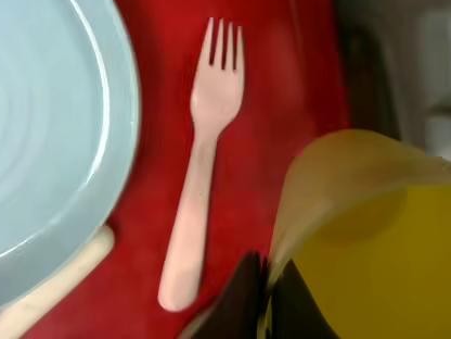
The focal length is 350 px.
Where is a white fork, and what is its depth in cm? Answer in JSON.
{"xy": [219, 82], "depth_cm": 16.6}
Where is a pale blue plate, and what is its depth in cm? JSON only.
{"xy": [31, 87], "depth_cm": 14.1}
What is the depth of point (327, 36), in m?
0.185
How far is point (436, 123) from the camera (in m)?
0.180
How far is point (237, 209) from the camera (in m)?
0.198
